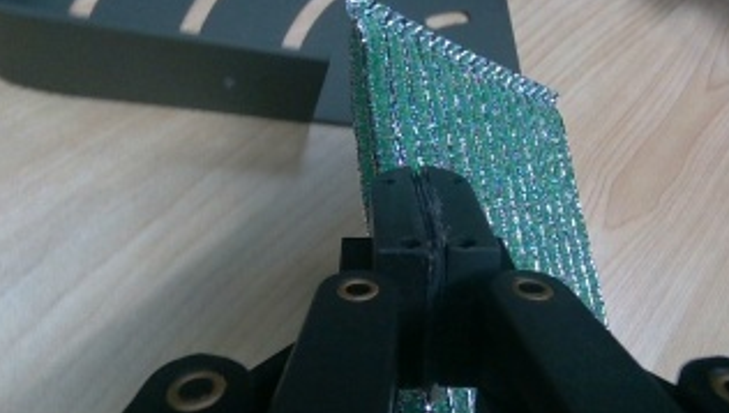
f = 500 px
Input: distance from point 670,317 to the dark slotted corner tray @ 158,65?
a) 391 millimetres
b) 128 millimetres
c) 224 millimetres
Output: c
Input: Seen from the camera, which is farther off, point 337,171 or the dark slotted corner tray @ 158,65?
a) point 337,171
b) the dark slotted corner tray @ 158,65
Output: a
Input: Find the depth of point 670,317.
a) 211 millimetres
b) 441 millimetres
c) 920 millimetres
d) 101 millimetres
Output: a
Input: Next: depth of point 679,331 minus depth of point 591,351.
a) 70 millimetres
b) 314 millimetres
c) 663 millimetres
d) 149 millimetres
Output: d
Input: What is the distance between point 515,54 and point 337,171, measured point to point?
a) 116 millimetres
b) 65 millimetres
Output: a
